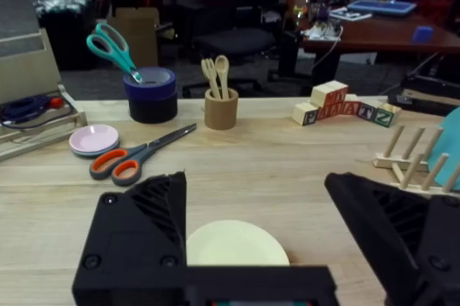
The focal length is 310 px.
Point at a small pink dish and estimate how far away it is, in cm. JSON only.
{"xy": [95, 137], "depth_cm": 52.5}
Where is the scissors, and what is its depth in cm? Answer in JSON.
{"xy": [119, 162], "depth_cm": 46.8}
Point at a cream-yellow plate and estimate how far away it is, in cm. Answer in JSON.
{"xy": [227, 242], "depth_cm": 35.7}
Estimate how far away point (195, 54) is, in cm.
321.4
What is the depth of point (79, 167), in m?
0.476
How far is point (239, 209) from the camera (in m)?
0.403
